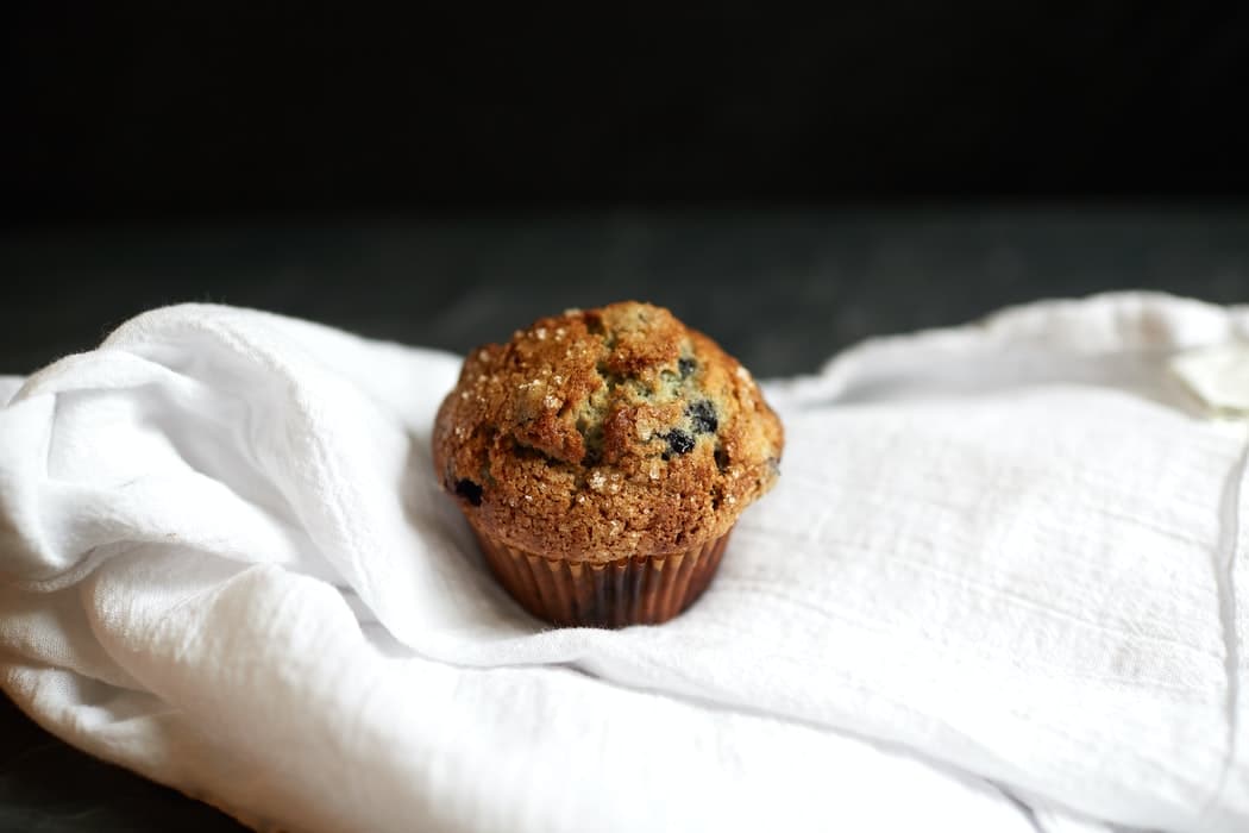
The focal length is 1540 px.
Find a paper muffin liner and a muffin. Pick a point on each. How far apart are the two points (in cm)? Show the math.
Paper muffin liner: at (604, 584), depth ≈ 36.1 cm
Muffin: at (606, 461), depth ≈ 34.7 cm
Offset across the image ≈ 2.9 cm
Depth offset = 36.1 − 34.7 = 1.4 cm
Straight-line distance = √(offset across the image² + depth offset²) = √(2.9² + 1.4²) = 3.2 cm
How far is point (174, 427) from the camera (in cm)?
36.1
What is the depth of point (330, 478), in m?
0.345
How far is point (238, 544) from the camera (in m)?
0.341
